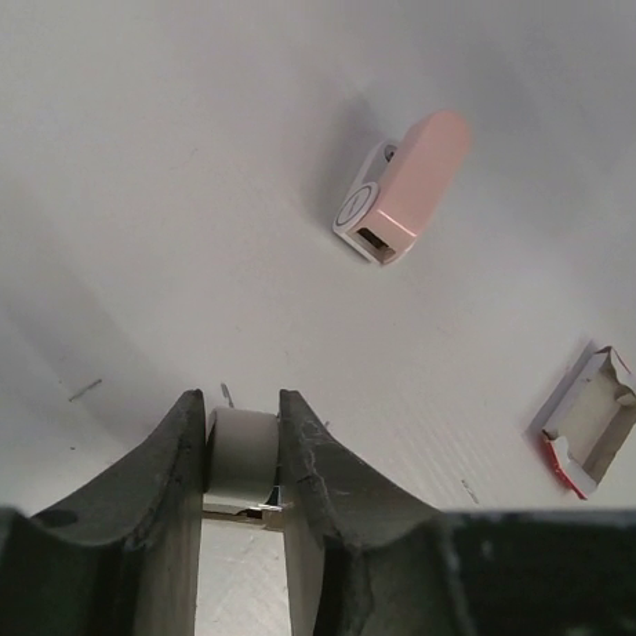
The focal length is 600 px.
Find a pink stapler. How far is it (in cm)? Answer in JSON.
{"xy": [410, 169], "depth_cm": 23.5}
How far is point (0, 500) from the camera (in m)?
0.178
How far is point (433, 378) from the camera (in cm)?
26.5
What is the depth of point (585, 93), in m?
0.369
